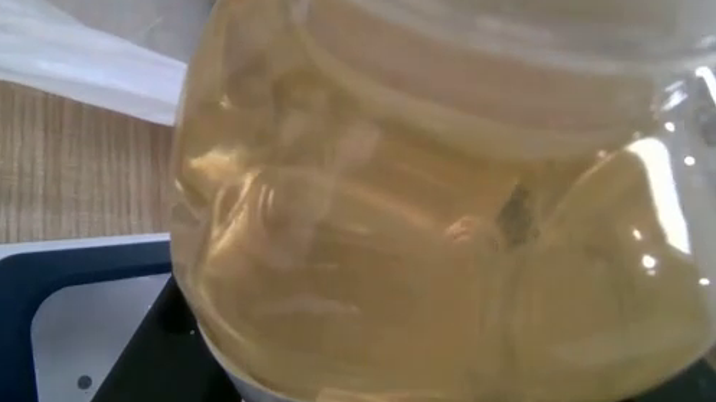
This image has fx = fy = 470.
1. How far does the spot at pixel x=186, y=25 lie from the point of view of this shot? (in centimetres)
28.7 centimetres
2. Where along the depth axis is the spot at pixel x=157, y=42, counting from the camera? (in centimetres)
26.6 centimetres
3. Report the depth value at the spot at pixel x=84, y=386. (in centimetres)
15.2 centimetres
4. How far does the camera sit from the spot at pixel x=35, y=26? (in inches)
6.1 inches
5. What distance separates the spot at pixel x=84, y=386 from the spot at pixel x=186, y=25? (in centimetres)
21.8 centimetres
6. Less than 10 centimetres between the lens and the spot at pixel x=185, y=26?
No
